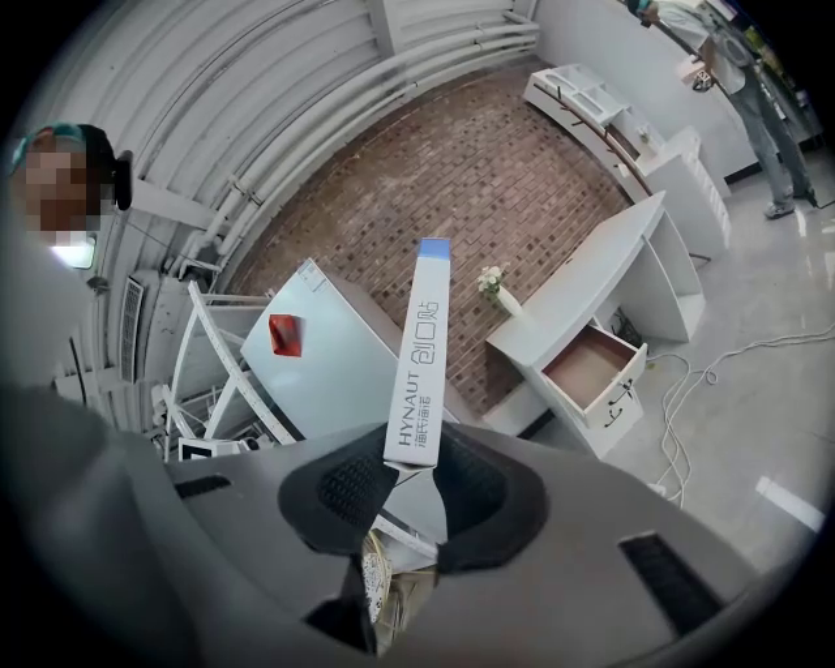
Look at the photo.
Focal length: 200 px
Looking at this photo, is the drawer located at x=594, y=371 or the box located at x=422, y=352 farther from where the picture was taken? The drawer.
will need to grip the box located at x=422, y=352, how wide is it Approximately 0.024m.
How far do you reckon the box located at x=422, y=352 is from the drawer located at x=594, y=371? Approximately 0.860m.
